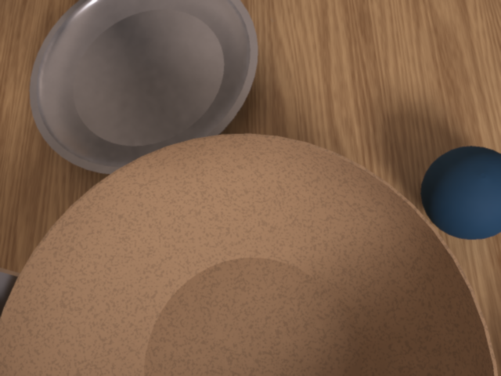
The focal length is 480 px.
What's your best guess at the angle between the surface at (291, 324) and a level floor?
0 degrees.
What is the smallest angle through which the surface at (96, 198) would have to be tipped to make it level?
87 degrees.
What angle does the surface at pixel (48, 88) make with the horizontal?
32 degrees.
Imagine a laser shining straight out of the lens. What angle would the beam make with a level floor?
68 degrees.
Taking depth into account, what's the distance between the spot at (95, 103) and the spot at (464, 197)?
21.5 centimetres.
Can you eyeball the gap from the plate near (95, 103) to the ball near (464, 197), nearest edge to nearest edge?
10.2 centimetres.
